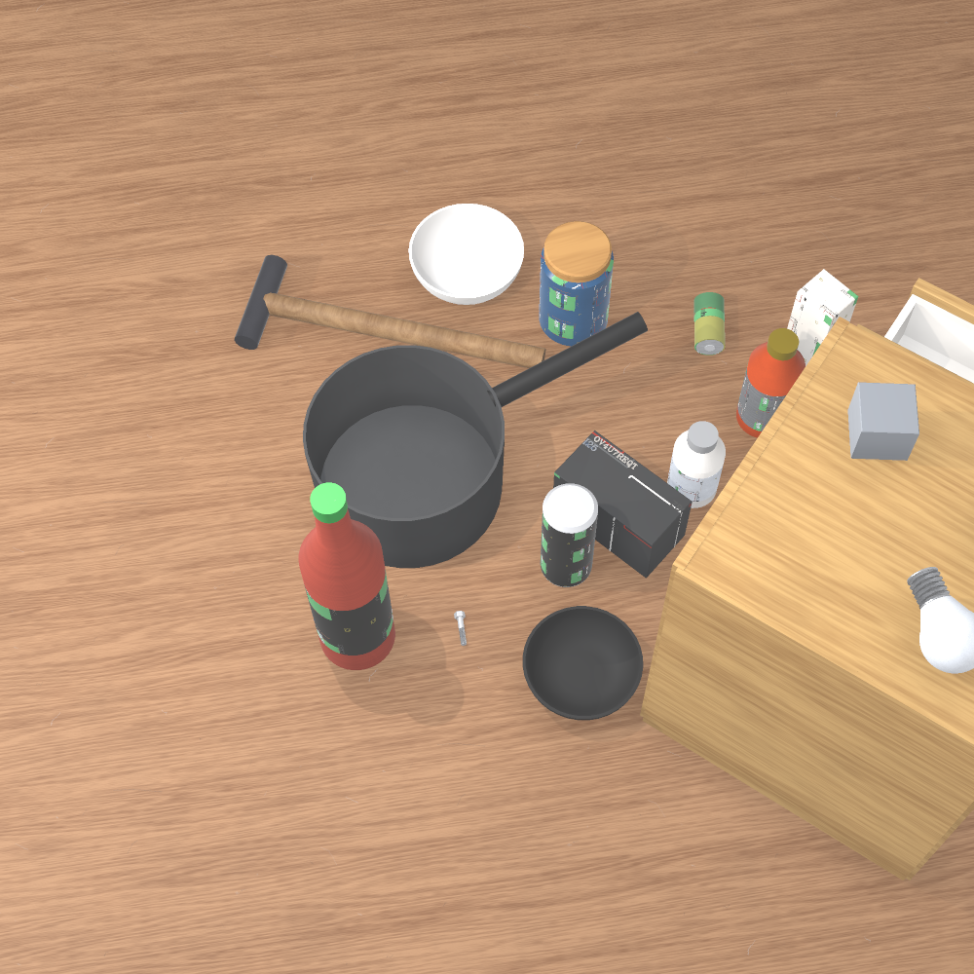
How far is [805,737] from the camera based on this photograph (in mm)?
1378

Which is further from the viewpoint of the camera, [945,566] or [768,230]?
[768,230]

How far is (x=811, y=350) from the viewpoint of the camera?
164.6 centimetres

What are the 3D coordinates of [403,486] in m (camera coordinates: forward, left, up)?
(1.699, 0.087, 0.001)

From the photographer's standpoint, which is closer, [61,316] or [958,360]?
[958,360]

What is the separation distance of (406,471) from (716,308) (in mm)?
383

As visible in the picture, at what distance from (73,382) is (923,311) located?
901mm

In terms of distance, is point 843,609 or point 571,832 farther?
point 571,832

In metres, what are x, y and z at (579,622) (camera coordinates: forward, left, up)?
(1.612, -0.091, -0.135)

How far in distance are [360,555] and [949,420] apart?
1.683 feet

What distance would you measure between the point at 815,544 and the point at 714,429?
13.50 inches

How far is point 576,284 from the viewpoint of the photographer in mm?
1675

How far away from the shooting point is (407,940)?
4.880 ft

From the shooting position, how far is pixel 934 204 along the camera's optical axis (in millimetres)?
1865

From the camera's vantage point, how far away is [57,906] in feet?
4.939

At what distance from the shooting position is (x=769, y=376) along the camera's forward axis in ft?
5.342

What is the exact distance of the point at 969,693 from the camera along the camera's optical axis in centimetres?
122.1
